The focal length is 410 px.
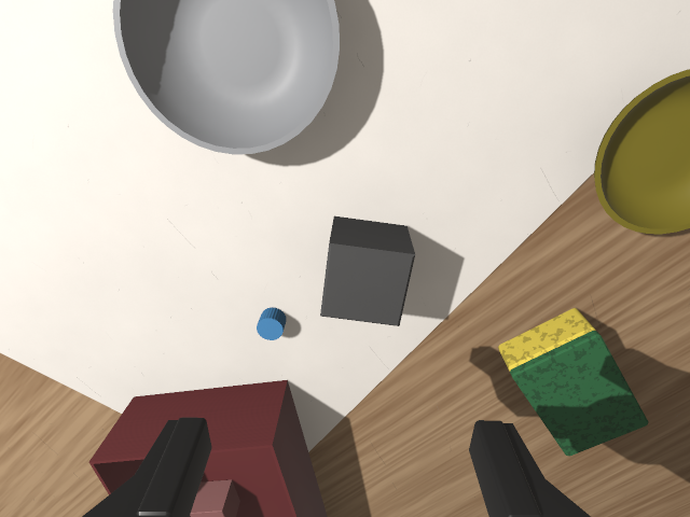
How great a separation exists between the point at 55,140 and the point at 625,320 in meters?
0.367

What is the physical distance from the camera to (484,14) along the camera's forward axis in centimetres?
20.0

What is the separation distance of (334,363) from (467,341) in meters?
0.094

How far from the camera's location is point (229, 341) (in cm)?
28.9

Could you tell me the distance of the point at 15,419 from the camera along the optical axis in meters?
0.330

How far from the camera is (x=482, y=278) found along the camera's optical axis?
0.855 ft

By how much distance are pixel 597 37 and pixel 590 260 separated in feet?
0.407

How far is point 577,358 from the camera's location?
246mm

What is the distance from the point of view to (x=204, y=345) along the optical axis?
29.1cm

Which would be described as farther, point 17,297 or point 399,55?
point 17,297

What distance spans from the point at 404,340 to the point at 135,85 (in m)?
0.216

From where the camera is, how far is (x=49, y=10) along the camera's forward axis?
0.675ft

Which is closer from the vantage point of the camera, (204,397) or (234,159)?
(234,159)

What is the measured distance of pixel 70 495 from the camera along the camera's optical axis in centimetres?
36.8

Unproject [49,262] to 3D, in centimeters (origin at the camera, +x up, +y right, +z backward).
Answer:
(-0.2, -19.2, -26.7)

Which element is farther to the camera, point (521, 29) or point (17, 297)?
point (17, 297)

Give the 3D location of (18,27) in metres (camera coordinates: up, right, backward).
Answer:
(0.118, -0.166, -0.210)

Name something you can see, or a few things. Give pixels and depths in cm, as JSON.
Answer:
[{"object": "cap", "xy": [271, 323], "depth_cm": 26.5}, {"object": "bin", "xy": [230, 430], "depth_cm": 26.6}, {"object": "cube", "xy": [367, 271], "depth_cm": 21.2}, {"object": "bowl", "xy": [230, 66], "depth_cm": 21.0}, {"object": "sponge", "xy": [573, 382], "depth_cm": 25.4}]
